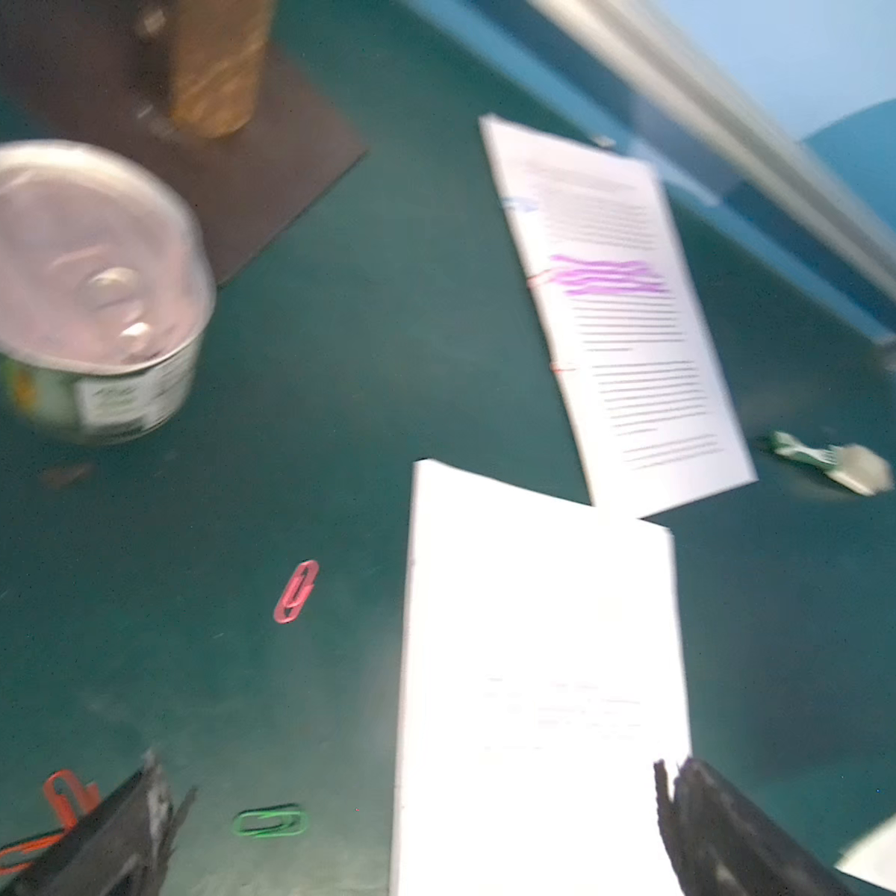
Decreasing the gripper's distance from the green paperclip at pixel x=278, y=819 requires a lateral move to the left.
In the camera's frame, moving the green paperclip at pixel x=278, y=819 to where the red paperclip at pixel x=299, y=589 is takes 0.2 cm to the right, 8.3 cm up and 2.4 cm forward.
